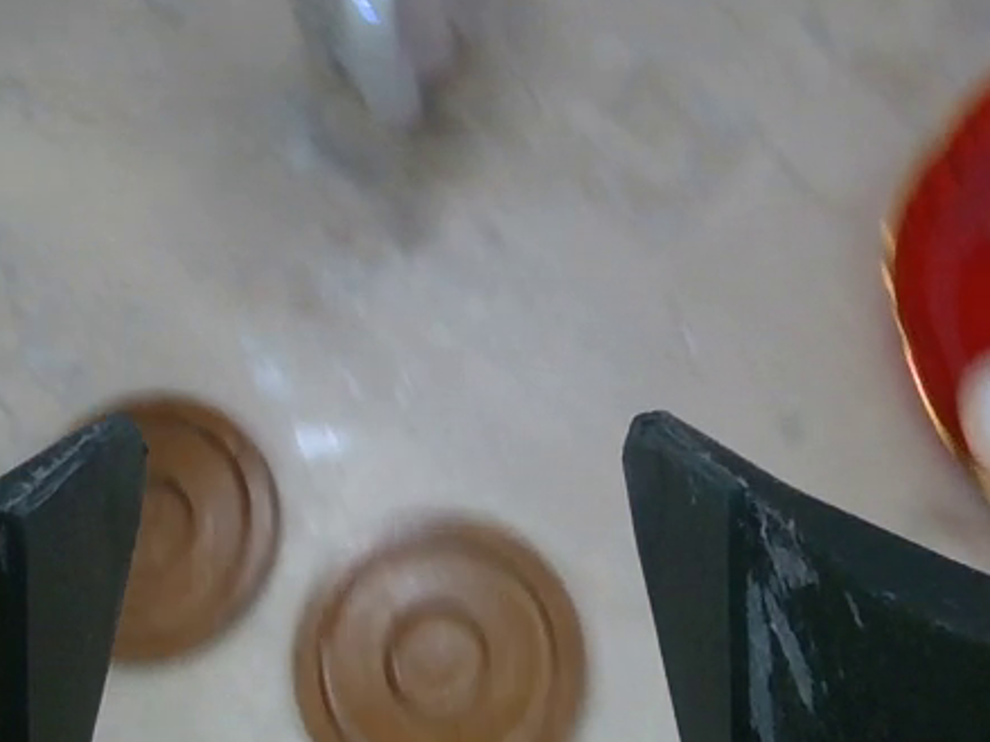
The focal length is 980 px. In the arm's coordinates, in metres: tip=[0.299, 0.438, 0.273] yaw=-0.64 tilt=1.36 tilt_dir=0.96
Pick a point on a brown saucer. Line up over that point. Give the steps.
Brown saucer: pixel (438, 639)
Spot straight below the gripper: (484, 656)
Offset right in the image ≈ -0.017 m
Offset up in the image ≈ 0.008 m
Image right, in the arm's axes = (cos(yaw), sin(yaw)) = (cos(-0.64), sin(-0.64)) = (0.802, -0.597)
Image up, in the arm's axes = (-sin(yaw), cos(yaw)) = (0.597, 0.802)
Move = offset right × image right + offset up × image up = -0.017 × (0.802, -0.597) + 0.008 × (0.597, 0.802) = (-0.009, 0.017) m
Target = tip + move = (0.299, 0.438) + (-0.009, 0.017) = (0.290, 0.455) m
Length of the move = √((-0.009)² + 0.017²) = 0.019 m
Already lined up (within 0.02 m)? 0.019 < 0.02, so yes
